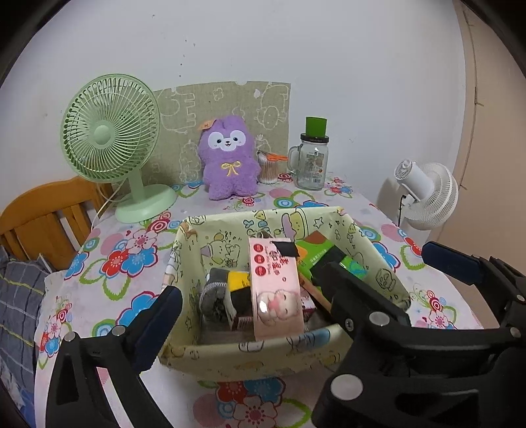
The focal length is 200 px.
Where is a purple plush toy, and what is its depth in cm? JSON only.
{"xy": [228, 161], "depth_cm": 43.3}
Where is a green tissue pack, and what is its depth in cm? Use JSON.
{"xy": [317, 253], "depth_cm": 18.4}
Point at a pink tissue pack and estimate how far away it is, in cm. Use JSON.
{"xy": [274, 290], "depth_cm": 15.2}
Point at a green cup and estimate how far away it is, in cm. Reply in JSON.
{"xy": [316, 127], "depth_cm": 42.3}
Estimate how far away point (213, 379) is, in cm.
12.7
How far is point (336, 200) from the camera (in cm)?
46.8
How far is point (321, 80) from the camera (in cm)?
46.4
